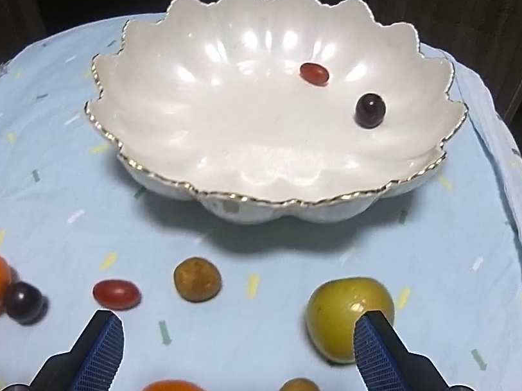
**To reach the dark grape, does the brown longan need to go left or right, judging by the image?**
right

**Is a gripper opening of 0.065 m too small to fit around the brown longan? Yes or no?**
no

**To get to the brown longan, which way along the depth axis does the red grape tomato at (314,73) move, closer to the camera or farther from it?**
closer

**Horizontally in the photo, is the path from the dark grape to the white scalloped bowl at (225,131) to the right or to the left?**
left

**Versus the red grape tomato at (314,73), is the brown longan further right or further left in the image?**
left

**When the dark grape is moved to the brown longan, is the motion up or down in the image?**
down

